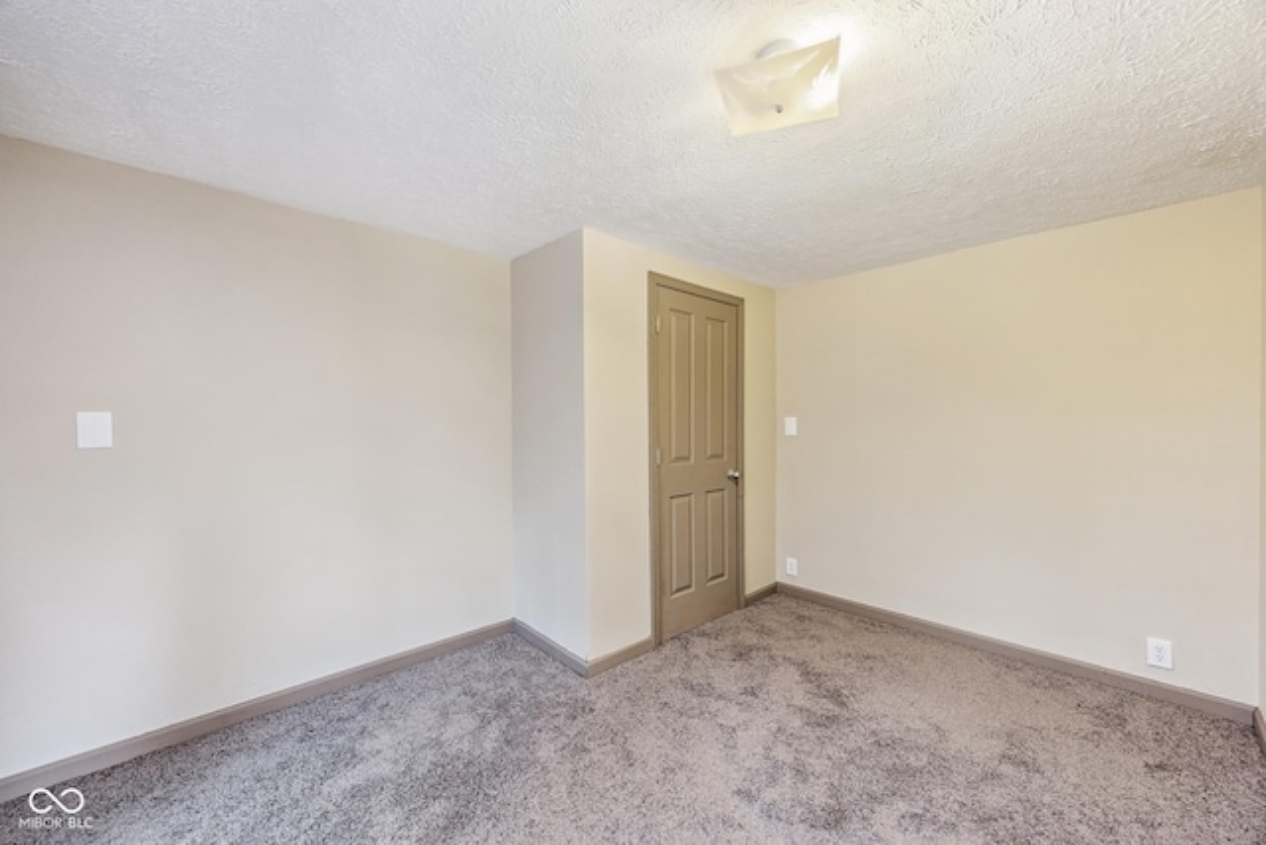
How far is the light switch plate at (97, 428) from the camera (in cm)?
185.1
